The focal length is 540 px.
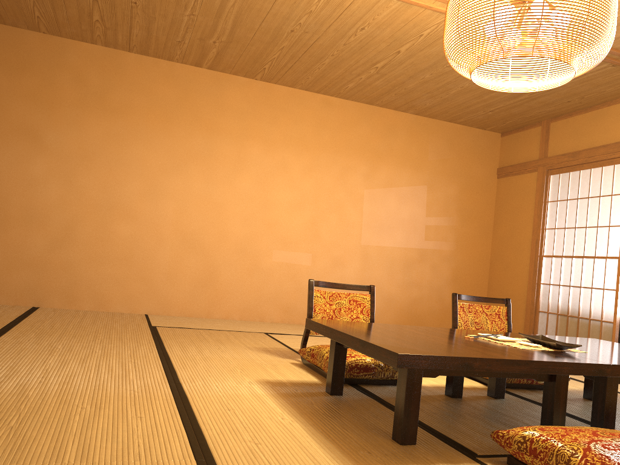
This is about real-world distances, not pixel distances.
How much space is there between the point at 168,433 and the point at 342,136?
4526 mm

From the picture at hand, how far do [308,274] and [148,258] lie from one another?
166 centimetres

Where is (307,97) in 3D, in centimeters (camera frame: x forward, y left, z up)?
(578, 3, 157)

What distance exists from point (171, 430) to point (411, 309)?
4600 millimetres

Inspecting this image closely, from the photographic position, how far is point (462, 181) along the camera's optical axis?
6.43 m

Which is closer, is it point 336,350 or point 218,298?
point 336,350

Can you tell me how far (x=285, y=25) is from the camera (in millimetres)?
4247

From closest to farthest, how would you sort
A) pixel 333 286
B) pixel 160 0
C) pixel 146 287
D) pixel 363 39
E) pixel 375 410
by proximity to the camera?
1. pixel 375 410
2. pixel 333 286
3. pixel 160 0
4. pixel 363 39
5. pixel 146 287

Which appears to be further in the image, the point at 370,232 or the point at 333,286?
the point at 370,232

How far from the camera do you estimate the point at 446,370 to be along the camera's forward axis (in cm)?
210

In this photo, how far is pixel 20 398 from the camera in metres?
2.09

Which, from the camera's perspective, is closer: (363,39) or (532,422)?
(532,422)

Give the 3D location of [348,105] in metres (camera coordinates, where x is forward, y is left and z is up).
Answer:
(5.94, -0.43, 1.53)

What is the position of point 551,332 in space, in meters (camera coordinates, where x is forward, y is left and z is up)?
(8.40, -3.78, -1.40)

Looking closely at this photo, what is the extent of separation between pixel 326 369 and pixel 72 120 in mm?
3581

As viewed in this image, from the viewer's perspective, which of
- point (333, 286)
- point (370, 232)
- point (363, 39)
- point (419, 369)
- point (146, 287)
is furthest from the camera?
point (370, 232)

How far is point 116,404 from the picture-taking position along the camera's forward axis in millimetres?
2135

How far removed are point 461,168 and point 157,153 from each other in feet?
11.5

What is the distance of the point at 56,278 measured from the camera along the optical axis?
495 centimetres

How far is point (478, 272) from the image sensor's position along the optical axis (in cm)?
649

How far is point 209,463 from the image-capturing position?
5.36 feet

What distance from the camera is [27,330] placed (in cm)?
363

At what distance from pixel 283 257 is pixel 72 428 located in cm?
393
